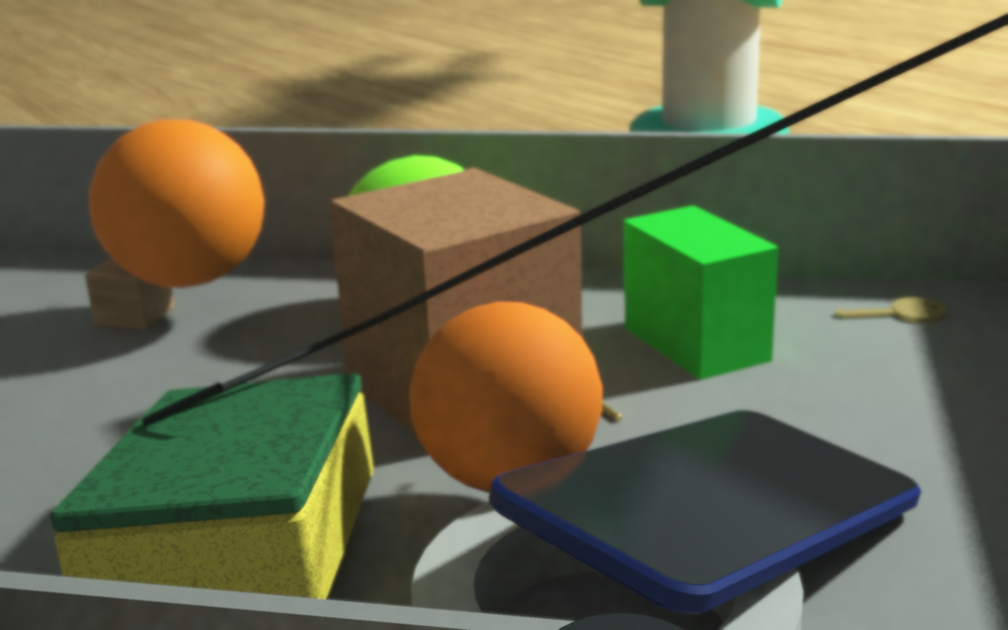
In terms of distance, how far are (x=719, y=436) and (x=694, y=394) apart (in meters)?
0.088

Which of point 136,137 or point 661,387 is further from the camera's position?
point 136,137

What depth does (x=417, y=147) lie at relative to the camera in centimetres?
64.4

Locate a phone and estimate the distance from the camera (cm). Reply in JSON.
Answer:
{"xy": [704, 505], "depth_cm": 36.6}

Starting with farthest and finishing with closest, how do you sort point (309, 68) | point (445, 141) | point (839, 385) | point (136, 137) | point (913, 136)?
point (309, 68) > point (445, 141) > point (913, 136) > point (136, 137) > point (839, 385)

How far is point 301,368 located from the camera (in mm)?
555

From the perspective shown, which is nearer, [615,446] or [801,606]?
[801,606]

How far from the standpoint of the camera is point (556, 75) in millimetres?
1088

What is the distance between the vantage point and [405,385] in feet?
1.600

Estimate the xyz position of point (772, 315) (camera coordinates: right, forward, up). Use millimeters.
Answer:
(115, 533, 0)

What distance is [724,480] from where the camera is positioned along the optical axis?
0.389 m

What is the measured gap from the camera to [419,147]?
2.112 feet

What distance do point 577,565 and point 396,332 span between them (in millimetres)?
127

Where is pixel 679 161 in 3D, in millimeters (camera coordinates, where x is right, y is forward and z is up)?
(87, 620, 76)

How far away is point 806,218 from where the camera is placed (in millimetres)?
619

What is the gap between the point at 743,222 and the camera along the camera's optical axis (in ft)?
2.055

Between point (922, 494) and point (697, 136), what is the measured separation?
237 mm

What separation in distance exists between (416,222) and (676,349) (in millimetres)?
136
